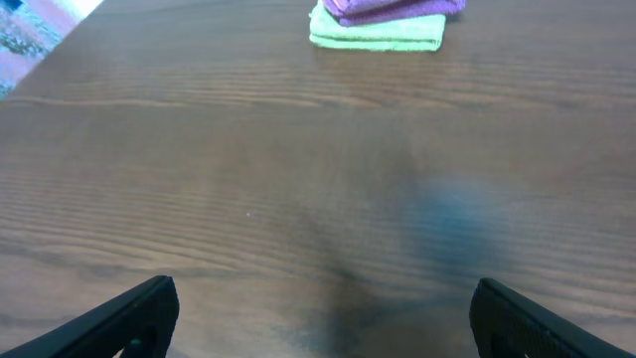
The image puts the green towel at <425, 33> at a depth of 35.0 cm.
